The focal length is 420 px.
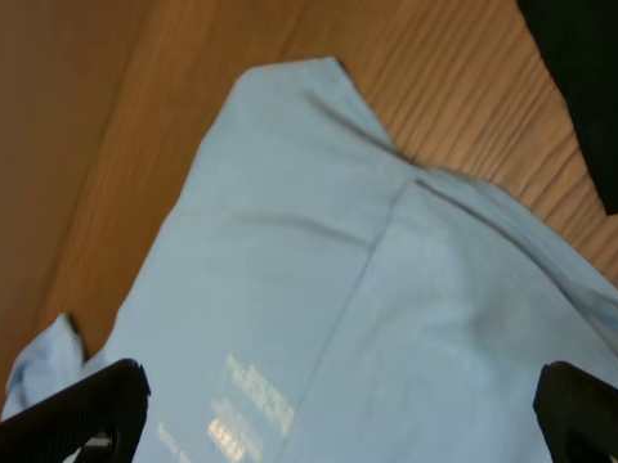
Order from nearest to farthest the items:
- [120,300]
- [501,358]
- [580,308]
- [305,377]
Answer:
[580,308], [501,358], [305,377], [120,300]

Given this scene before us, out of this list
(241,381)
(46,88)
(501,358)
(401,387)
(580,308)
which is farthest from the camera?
(46,88)

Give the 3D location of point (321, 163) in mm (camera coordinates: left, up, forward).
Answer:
(-10, 51, 316)

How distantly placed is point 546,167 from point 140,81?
0.37m

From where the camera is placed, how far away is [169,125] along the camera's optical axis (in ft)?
1.32

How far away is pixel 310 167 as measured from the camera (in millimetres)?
321

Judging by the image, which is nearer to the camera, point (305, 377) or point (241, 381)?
point (305, 377)

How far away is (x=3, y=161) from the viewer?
403 millimetres

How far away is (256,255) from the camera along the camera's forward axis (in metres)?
0.35

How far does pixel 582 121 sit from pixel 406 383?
200 millimetres

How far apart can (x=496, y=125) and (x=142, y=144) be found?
0.33m

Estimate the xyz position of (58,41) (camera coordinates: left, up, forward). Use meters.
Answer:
(0.217, 0.166, 0.378)

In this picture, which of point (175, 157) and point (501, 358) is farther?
point (175, 157)

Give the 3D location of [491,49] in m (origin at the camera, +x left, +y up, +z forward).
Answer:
(-0.114, 0.114, 0.251)

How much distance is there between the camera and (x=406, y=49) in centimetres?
28.0

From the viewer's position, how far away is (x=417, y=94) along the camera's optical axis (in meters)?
0.28

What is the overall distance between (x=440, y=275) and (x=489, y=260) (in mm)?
33

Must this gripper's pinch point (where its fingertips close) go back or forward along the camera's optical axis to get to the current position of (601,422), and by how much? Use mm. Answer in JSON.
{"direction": "back", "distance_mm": 26}

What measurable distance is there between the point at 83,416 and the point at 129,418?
0.02 meters

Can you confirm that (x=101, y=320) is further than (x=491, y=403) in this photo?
Yes

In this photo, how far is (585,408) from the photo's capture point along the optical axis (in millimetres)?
73

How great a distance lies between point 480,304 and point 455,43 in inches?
6.67

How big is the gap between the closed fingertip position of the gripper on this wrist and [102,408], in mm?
48

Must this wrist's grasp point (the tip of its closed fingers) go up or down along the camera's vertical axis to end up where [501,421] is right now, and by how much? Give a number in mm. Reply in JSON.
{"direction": "down", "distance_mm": 86}

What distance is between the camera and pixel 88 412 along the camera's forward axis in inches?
3.02

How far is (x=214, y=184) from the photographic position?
0.37 m

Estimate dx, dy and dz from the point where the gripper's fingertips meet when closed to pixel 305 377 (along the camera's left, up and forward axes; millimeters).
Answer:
(9, -81, 235)
